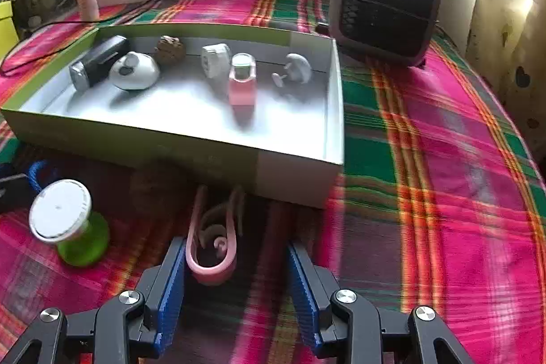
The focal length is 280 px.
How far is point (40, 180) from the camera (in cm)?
15.5
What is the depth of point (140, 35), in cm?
23.8
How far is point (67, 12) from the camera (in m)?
0.460
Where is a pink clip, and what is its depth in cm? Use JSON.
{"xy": [207, 276], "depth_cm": 10.3}
